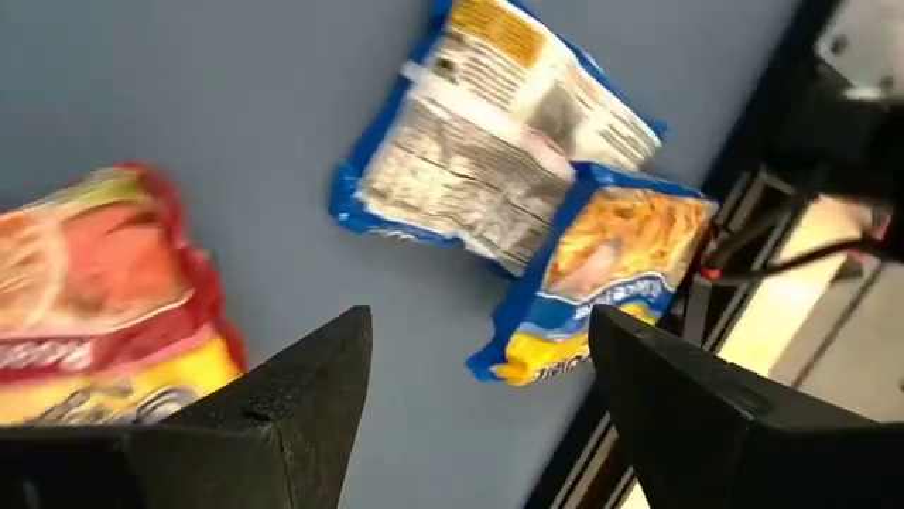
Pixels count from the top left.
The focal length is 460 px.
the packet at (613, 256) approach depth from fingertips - 0.09 m
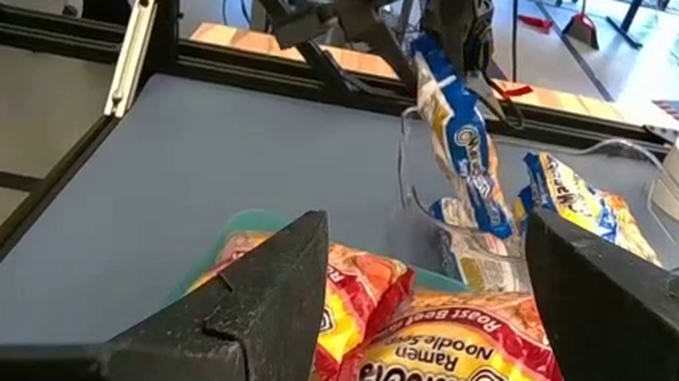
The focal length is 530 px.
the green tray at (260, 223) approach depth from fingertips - 0.24 m
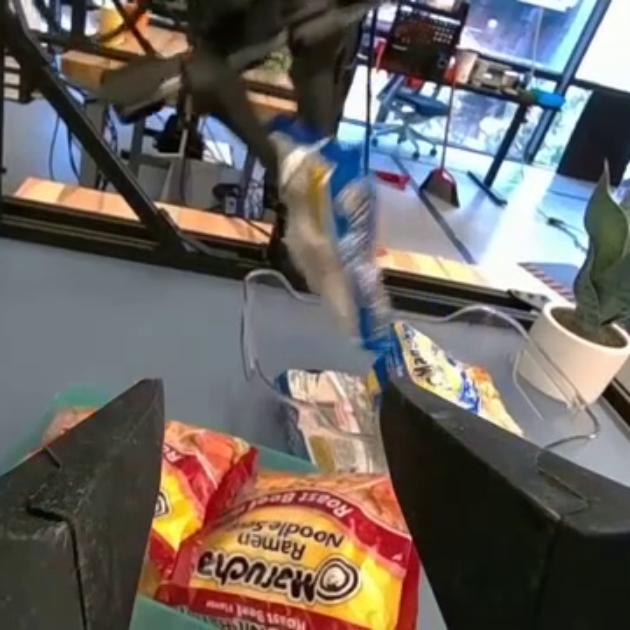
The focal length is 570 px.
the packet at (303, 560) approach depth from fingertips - 0.11 m
